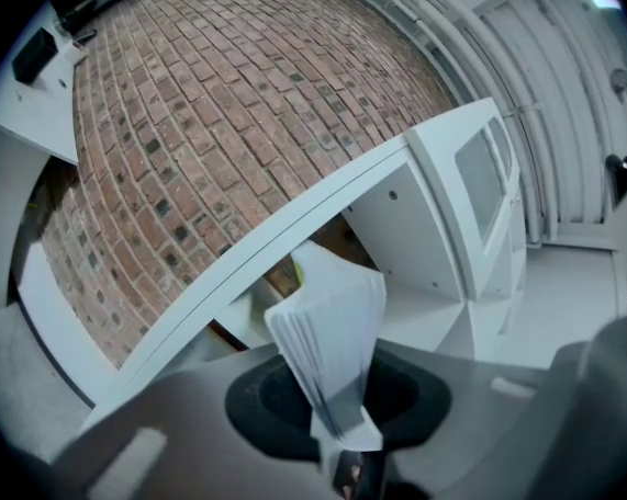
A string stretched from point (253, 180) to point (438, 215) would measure 41.6 cm.
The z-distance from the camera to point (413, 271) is 29.8 cm.
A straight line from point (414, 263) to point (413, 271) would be 2.7 cm long.
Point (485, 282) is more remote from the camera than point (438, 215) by 3.2 cm.
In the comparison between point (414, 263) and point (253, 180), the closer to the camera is point (414, 263).
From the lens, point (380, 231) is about 30.8 cm away.
